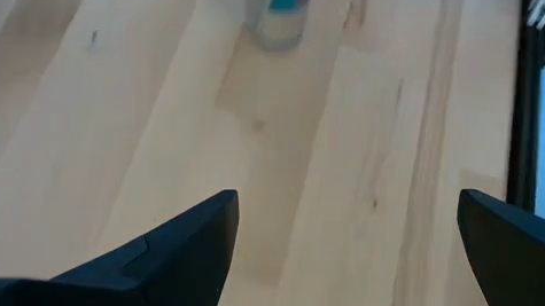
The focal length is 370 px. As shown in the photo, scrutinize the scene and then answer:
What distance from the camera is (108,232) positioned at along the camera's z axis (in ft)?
0.990

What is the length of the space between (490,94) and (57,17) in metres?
0.416

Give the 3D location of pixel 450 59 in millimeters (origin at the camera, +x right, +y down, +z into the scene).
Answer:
(183, -97, 362)

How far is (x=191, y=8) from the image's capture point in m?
0.353

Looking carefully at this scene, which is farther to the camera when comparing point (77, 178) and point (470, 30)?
point (470, 30)

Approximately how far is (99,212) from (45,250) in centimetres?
4.4

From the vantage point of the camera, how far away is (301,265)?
1.000ft

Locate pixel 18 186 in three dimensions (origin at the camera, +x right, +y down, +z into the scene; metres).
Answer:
(-0.194, 0.025, 0.306)

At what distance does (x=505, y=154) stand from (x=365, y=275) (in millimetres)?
185

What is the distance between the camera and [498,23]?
378 millimetres

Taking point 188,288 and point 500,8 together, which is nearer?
point 188,288

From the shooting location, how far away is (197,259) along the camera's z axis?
0.081m

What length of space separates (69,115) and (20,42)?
80 millimetres

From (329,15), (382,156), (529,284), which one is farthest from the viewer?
(329,15)

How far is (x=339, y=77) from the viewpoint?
348 millimetres

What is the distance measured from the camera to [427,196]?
32.6 centimetres

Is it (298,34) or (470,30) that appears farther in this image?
(470,30)

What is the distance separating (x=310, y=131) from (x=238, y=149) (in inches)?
2.60

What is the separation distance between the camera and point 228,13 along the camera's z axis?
35.5cm

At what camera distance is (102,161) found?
314 mm

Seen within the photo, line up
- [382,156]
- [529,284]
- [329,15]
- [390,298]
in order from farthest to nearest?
1. [329,15]
2. [382,156]
3. [390,298]
4. [529,284]

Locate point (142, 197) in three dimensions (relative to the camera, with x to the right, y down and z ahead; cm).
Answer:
(-10.2, 3.6, 30.9)

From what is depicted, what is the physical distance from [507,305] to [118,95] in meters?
0.320
